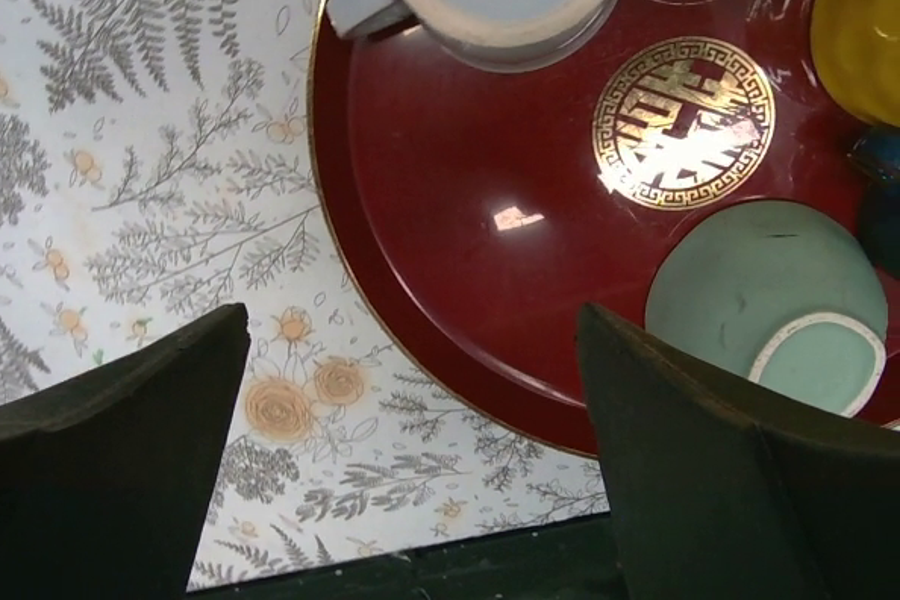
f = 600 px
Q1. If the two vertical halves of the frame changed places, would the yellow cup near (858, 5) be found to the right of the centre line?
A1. no

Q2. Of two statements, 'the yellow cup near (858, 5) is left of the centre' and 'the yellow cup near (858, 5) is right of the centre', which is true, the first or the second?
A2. the second

